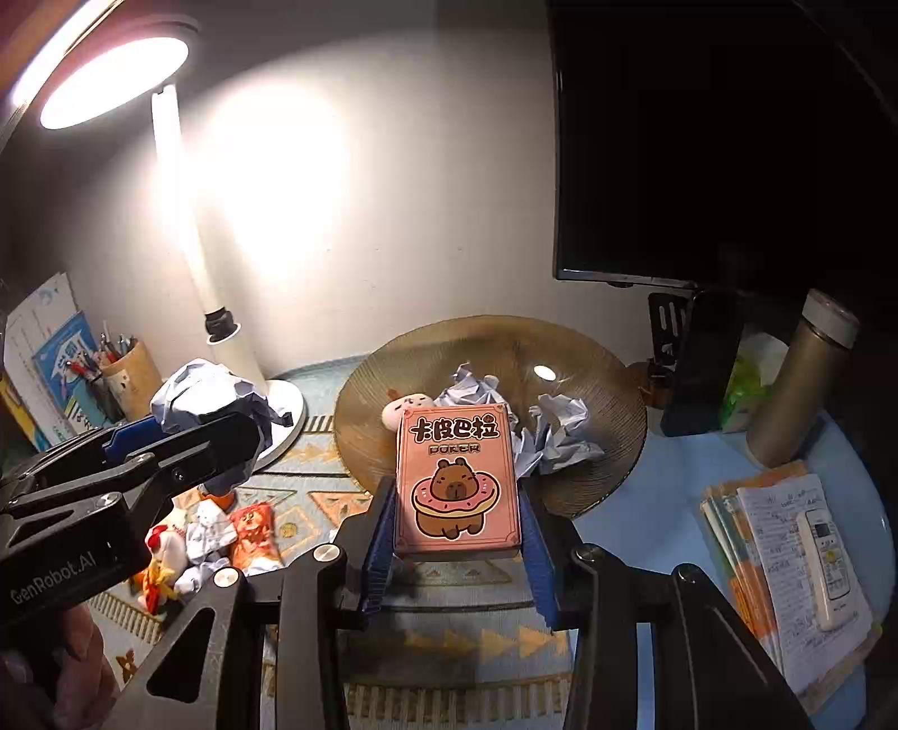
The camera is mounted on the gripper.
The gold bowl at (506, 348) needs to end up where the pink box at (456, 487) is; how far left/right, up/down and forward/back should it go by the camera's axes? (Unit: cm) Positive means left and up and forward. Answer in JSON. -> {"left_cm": 6.2, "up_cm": -8.8, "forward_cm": -29.3}
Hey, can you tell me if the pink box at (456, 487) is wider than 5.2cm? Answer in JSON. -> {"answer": false}
